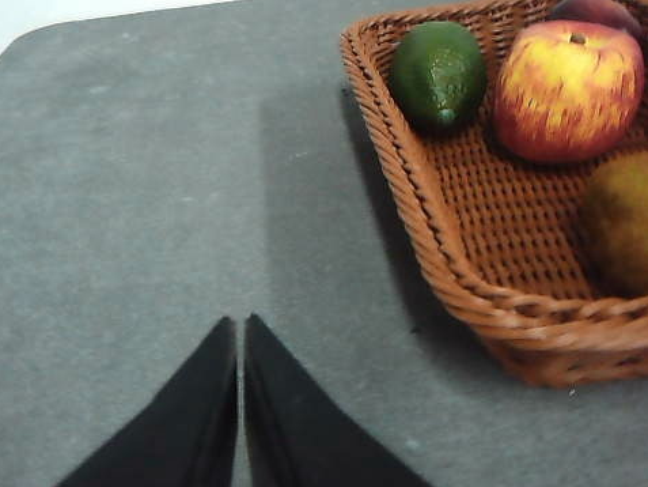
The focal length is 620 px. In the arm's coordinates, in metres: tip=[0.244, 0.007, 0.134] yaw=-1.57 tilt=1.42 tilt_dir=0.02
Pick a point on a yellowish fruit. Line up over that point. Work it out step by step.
Yellowish fruit: pixel (628, 221)
Going straight down, the gripper lands: below the picture
Offset right in the picture ≈ 0.140 m
Offset up in the picture ≈ 0.106 m
Picture right, in the arm's axes = (cos(yaw), sin(yaw)) = (cos(-1.57), sin(-1.57)) = (0.001, -1.000)
Picture up, in the arm's axes = (-sin(yaw), cos(yaw)) = (1.000, 0.001)
Move = offset right * picture right + offset up * picture up = 0.140 * (0.001, -1.000) + 0.106 * (1.000, 0.001) = (0.106, -0.140) m
Target = tip + move = (0.244, 0.007) + (0.106, -0.140) = (0.350, -0.133) m
Distance to move = sqrt(0.106^2 + (-0.140)^2) = 0.176 m
Lined up before the move (within 0.02 m)? 0.176 >= 0.02, so no
